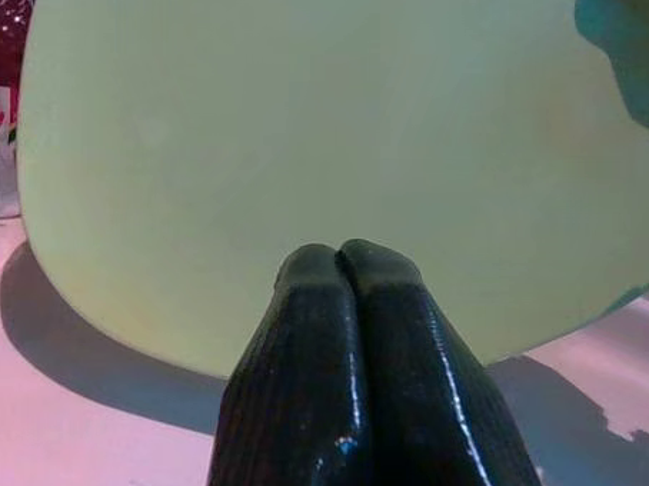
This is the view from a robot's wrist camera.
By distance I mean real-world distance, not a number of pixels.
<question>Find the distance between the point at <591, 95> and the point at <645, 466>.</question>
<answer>roughly 0.168 meters</answer>
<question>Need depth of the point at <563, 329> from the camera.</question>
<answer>roughly 0.175 meters</answer>
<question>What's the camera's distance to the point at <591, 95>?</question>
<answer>roughly 0.188 meters</answer>
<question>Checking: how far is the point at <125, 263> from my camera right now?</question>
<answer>roughly 0.216 meters</answer>
